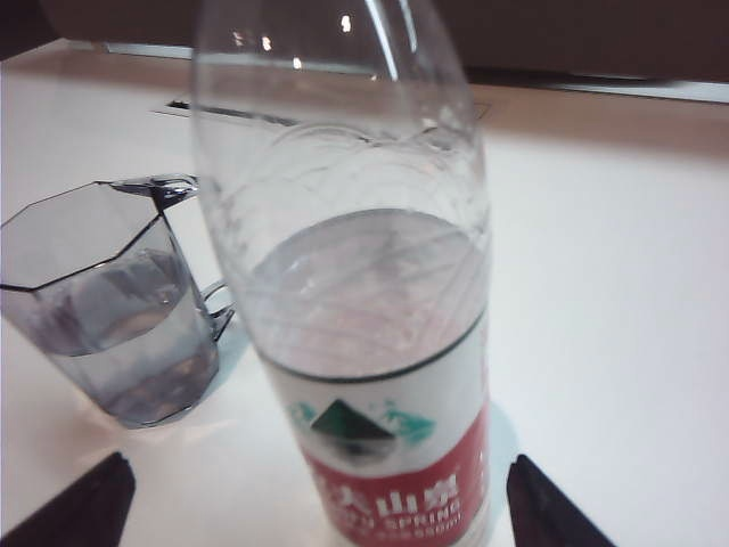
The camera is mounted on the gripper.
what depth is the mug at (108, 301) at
20.9cm
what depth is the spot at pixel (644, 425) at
22.8cm
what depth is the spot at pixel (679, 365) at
24.9cm
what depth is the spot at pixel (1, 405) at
29.2cm
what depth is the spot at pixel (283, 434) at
25.0cm
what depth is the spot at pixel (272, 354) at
11.4cm
